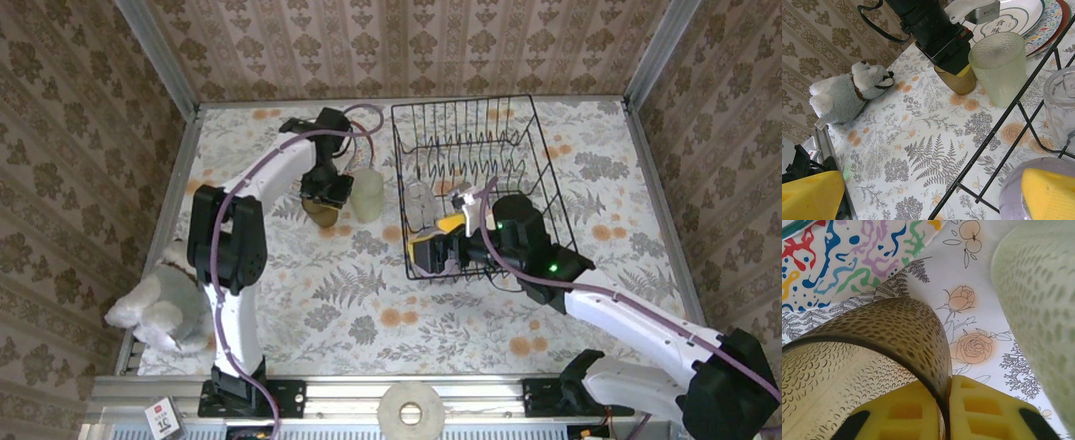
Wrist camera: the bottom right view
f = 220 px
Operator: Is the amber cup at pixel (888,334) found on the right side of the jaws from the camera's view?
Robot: no
